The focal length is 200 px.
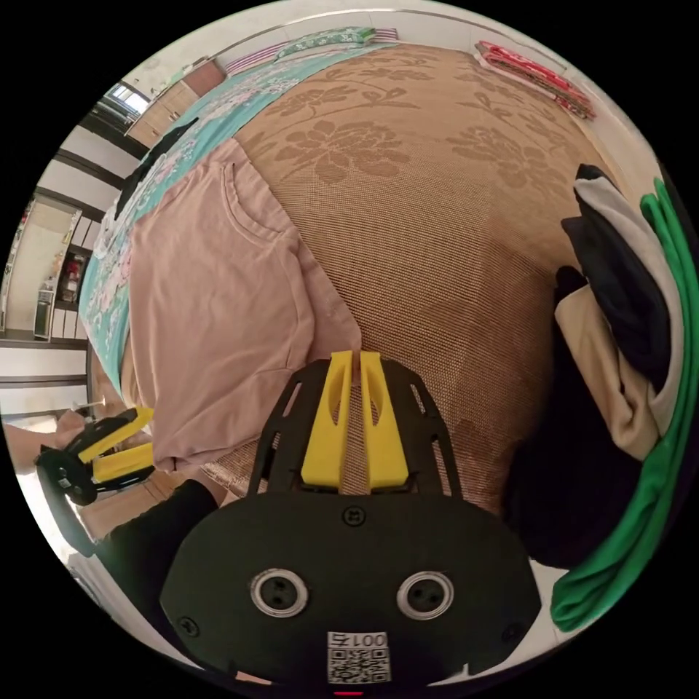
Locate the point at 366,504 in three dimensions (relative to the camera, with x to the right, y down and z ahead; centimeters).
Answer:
(0.4, 4.1, 4.8)

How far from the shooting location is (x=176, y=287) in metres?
0.251

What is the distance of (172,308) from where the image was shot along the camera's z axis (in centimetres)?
24.7

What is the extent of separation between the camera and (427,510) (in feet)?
0.146

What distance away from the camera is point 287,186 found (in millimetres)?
247

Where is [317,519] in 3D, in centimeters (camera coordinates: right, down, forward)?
(-0.9, 4.3, 4.4)

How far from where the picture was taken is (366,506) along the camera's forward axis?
0.155ft

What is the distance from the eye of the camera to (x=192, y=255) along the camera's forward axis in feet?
0.799

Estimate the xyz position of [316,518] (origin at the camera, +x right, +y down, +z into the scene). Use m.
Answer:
(-0.010, 0.043, 0.044)

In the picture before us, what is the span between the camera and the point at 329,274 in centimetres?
22.1

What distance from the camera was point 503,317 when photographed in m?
0.168

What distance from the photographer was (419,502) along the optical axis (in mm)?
47
